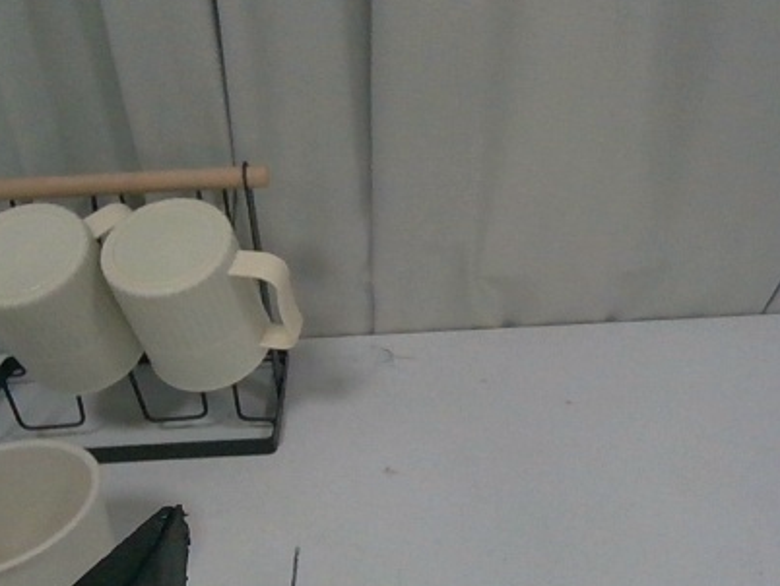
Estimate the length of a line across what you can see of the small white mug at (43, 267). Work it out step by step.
Real size ≈ 10.9 cm
Edges: (38, 203), (53, 387)
Size in the image = √((53 − 38)² + (387 − 203)²) = 185 px
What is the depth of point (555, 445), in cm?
51.4
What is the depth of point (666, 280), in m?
0.63
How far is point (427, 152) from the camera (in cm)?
53.4
